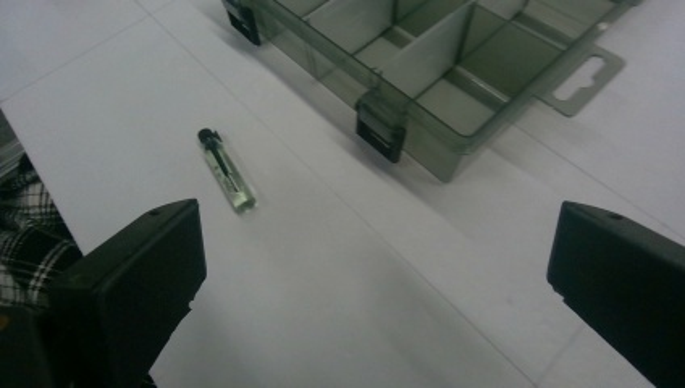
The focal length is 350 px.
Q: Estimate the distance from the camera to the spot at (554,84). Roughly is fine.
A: 0.18 meters
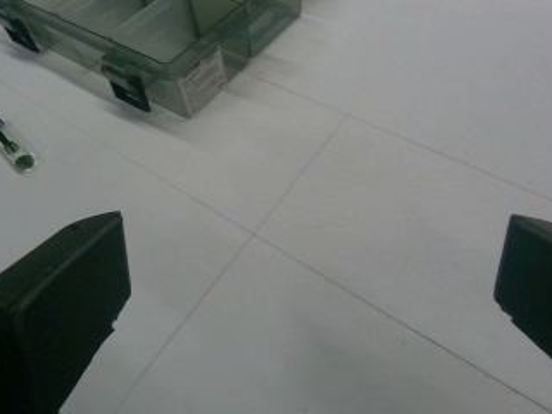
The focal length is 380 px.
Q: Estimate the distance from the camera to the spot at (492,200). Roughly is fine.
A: 0.18 meters
